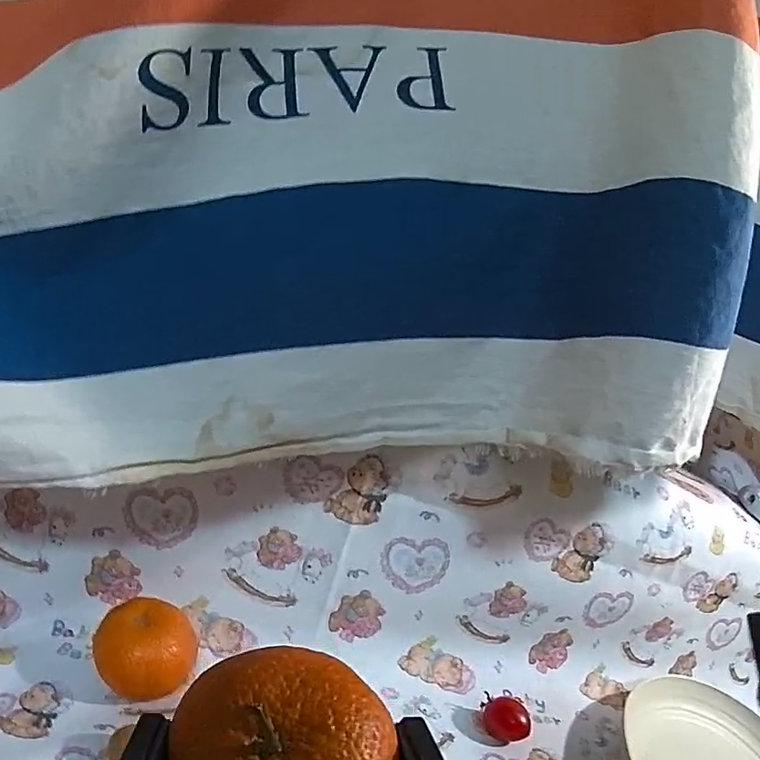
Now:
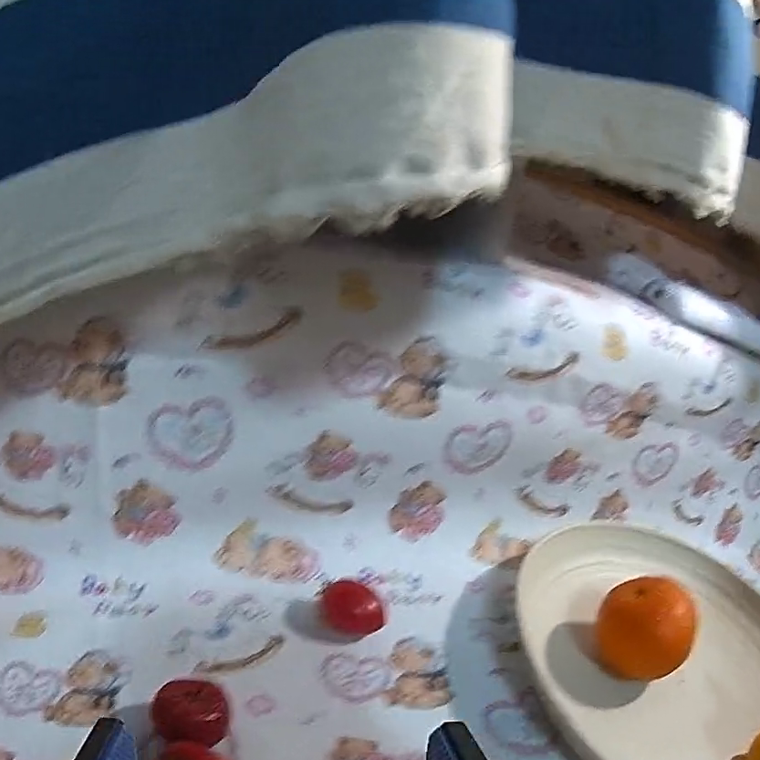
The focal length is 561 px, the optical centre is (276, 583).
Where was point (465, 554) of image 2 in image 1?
[577, 688]
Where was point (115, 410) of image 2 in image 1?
[363, 531]
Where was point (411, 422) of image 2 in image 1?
[569, 585]
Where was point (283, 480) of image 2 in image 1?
[468, 612]
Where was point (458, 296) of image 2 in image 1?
[624, 494]
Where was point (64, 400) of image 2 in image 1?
[326, 513]
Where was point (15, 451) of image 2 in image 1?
[270, 543]
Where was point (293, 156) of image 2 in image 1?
[597, 414]
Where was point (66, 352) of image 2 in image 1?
[342, 476]
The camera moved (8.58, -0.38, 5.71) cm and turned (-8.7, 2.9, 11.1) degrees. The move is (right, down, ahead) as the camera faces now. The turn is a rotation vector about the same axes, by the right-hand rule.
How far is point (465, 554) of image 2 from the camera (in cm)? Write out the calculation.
Same point in image 1: (577, 688)
Lens distortion: too large to triangulate
Estimated depth: about 28.1 cm
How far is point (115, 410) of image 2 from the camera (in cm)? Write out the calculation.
Same point in image 1: (363, 531)
Lens distortion: too large to triangulate
Estimated depth: about 21.5 cm
